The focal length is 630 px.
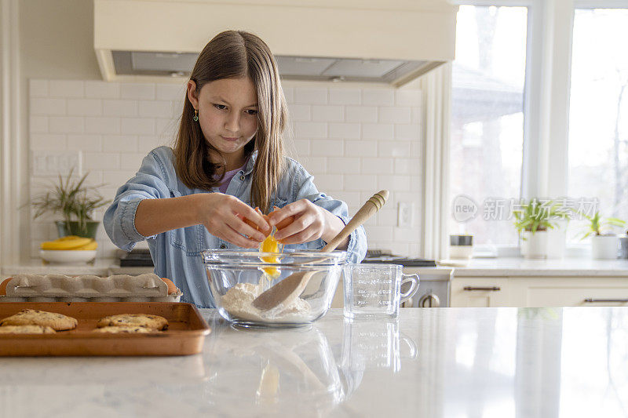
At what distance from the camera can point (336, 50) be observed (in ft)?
8.41

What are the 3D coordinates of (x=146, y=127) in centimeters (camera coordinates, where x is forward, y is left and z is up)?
(303, 80, 39)

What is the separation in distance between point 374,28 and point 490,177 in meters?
1.28

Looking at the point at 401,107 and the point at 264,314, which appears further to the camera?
the point at 401,107

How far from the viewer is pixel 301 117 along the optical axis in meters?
3.13

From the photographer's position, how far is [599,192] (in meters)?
3.55

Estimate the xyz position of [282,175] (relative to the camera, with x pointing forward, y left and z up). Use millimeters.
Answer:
(1583, 78, 85)

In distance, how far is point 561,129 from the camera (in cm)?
346

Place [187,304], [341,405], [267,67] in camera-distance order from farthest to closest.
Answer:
1. [267,67]
2. [187,304]
3. [341,405]

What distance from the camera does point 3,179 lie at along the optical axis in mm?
2941

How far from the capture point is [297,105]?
313 cm

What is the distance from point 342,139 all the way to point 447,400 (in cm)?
259

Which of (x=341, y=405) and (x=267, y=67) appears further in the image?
(x=267, y=67)

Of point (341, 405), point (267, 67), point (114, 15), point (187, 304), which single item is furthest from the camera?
point (114, 15)

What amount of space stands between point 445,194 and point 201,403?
2.73 m

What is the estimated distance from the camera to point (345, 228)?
3.38ft

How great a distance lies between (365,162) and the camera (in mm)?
3184

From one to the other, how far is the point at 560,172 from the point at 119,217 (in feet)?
9.31

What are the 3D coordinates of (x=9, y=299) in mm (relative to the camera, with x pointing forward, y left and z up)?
(976, 471, -140)

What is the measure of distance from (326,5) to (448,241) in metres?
1.35

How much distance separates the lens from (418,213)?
127 inches

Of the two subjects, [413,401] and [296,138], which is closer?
[413,401]

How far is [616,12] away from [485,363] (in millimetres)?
3428
